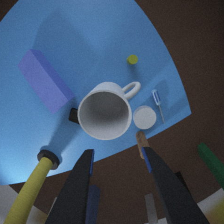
What distance is the cap from the camera at in m? Approx. 0.283 m.
Tell me how to nudge the arm so it's aiming right at the cylinder at (132, 59). Use m. 0.043 m right; 0.087 m up.
For alignment with the block, what lateral step should the arm take in m? 0.149 m left.
Do we move right or left to line up with the cap? Right.
Using the camera on my hand, how far up or down is the block from where I point in m? 0.047 m up.
